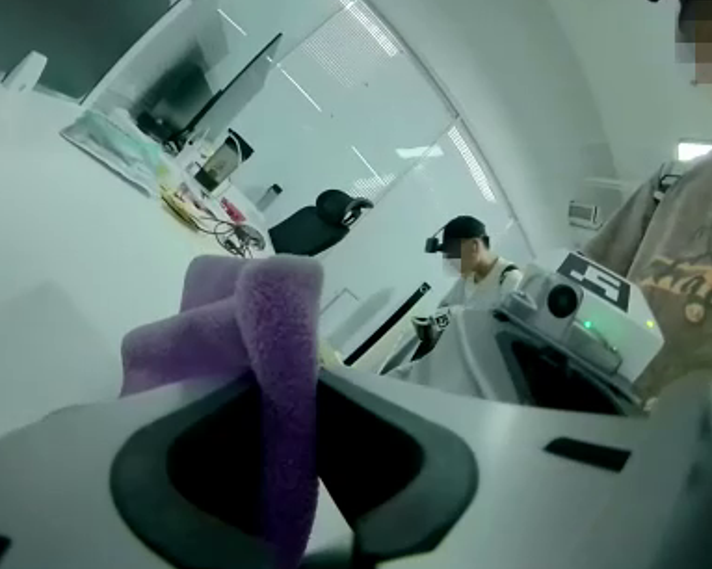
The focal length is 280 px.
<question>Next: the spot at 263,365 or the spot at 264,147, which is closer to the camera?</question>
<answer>spot at 263,365</answer>
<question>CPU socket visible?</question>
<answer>No.</answer>
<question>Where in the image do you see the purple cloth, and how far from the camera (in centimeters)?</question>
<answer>259,318, 9 cm</answer>
